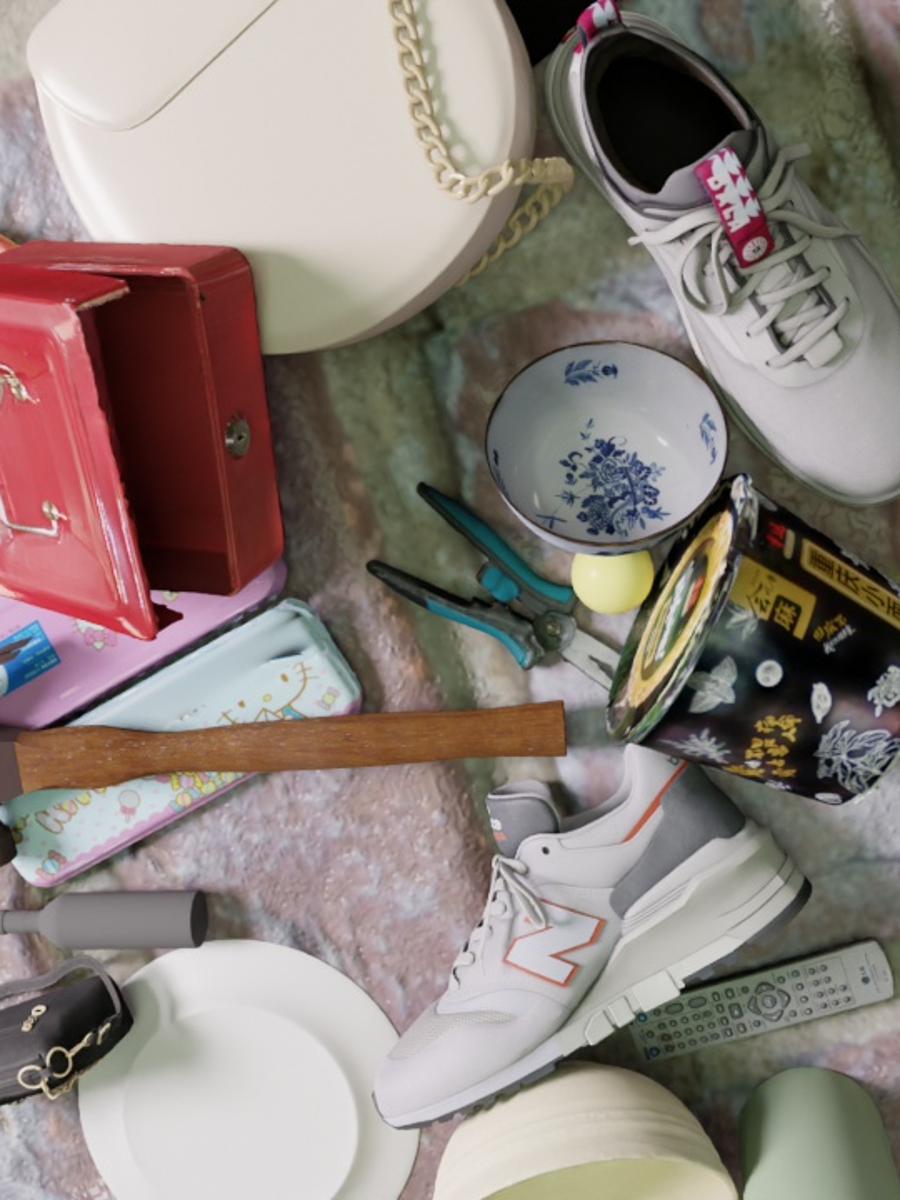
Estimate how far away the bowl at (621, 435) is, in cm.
72.2
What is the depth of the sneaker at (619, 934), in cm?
75.5
